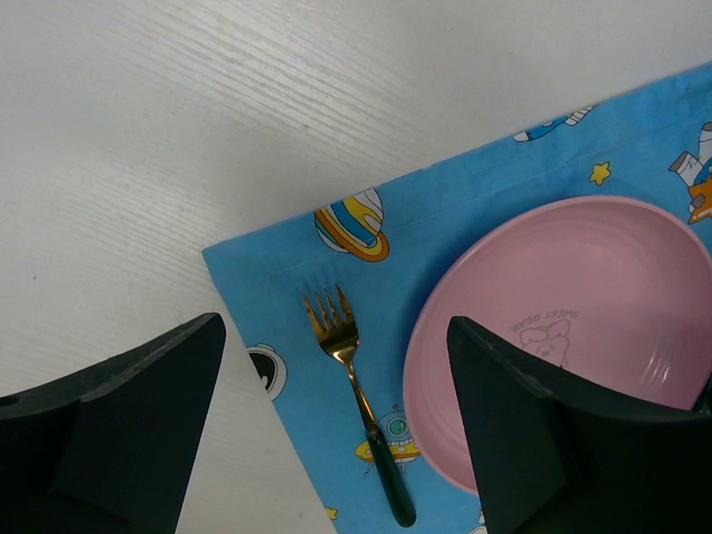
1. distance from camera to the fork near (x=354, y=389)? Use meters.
0.263
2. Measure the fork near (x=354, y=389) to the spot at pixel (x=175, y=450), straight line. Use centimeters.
16.1
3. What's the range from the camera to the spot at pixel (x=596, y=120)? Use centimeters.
23.4
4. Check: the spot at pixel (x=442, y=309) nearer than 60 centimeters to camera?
yep
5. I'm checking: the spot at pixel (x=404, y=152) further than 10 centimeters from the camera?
yep
